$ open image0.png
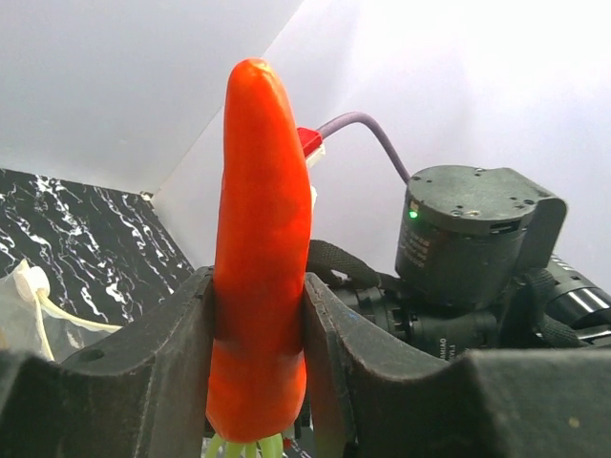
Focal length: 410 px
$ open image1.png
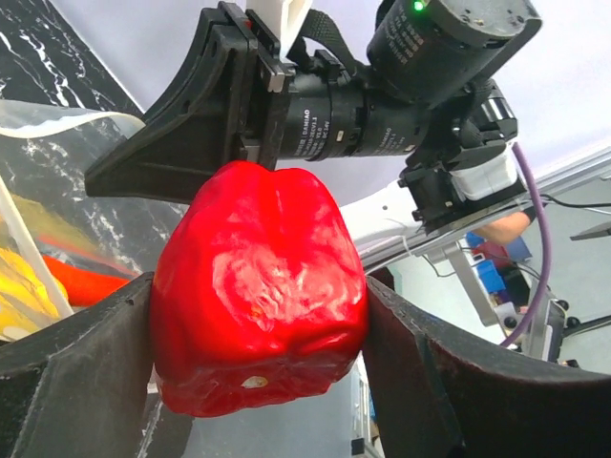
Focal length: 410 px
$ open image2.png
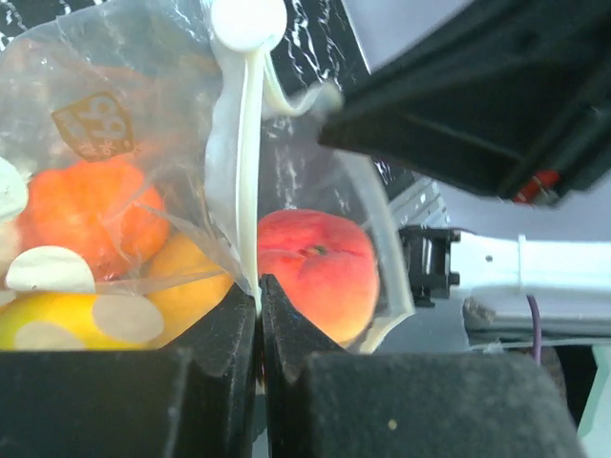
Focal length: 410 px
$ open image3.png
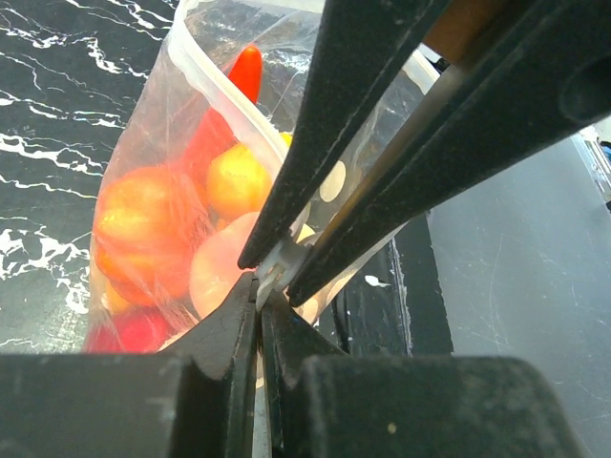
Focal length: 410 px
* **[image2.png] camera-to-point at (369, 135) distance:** 17.2 cm
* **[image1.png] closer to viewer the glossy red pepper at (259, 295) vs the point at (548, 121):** the glossy red pepper at (259, 295)
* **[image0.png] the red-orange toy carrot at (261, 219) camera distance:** 10.5 cm
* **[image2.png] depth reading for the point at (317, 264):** 20.2 cm
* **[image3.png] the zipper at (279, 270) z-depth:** 10.9 cm
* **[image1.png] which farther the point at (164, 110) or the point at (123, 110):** the point at (123, 110)
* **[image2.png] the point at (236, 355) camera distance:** 7.5 cm
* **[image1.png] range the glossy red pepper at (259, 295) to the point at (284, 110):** 12.5 cm
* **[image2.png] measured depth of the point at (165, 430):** 3.0 cm
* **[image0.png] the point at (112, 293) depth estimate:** 61.7 cm
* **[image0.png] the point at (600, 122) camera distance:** 63.1 cm
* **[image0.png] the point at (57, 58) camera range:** 60.5 cm
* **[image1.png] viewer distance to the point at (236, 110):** 20.9 cm
